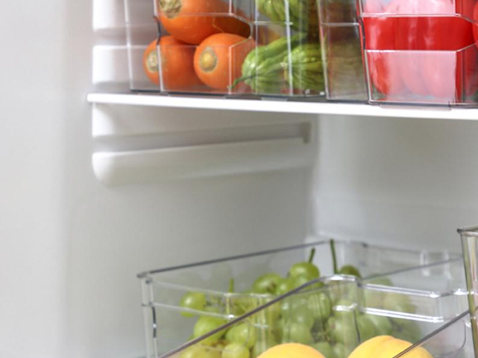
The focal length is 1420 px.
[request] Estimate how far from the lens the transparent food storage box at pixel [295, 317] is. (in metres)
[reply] The transparent food storage box at pixel [295, 317] sits about 1.105 m away.
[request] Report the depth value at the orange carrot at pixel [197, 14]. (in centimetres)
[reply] That's 111.0 cm.
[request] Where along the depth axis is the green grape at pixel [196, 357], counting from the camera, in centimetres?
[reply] About 106.1 cm from the camera.
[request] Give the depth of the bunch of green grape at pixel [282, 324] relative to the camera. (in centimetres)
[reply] Estimated at 110.4 cm.
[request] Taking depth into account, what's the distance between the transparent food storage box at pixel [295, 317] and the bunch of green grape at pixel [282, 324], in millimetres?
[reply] approx 11 mm
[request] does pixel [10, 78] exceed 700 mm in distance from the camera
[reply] Yes
